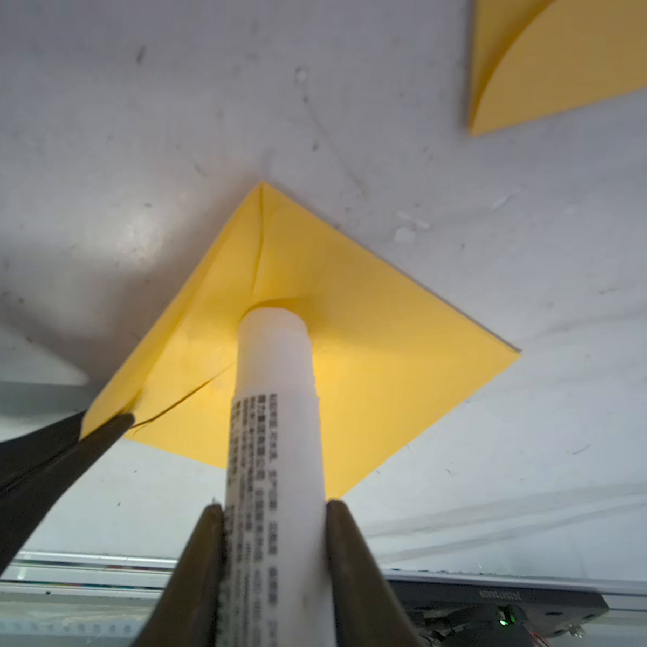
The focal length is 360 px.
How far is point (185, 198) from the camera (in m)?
0.094
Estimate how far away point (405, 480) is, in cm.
17.7
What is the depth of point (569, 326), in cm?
12.5
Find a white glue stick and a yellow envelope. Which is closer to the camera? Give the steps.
White glue stick: at (276, 580), depth ≈ 7.0 cm
Yellow envelope: at (405, 358), depth ≈ 13.0 cm
Depths: 7.0 < 13.0
Closer to the camera: white glue stick
